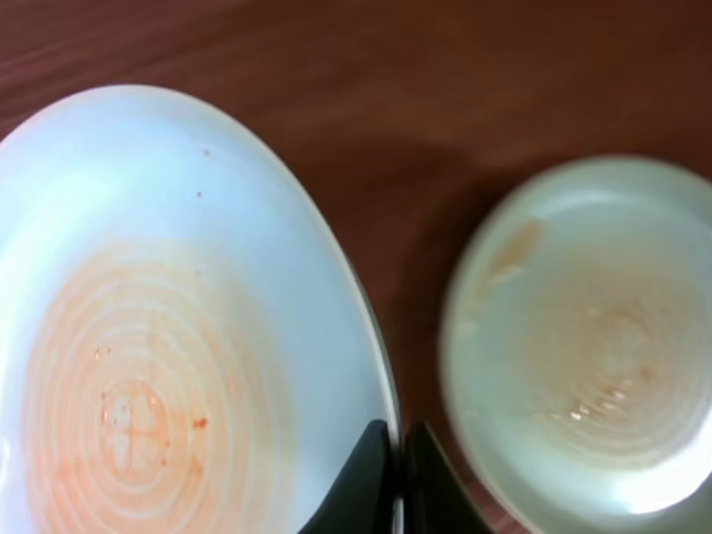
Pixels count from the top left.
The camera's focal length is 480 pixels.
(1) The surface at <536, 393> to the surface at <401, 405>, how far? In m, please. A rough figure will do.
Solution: 0.07 m
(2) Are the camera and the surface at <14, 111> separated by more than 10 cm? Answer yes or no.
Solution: yes
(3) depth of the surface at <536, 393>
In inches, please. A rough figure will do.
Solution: 9 in
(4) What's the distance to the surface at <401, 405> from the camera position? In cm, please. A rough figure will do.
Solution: 22 cm
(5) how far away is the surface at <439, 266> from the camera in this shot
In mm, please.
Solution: 232 mm
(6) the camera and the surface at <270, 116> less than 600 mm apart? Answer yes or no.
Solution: yes
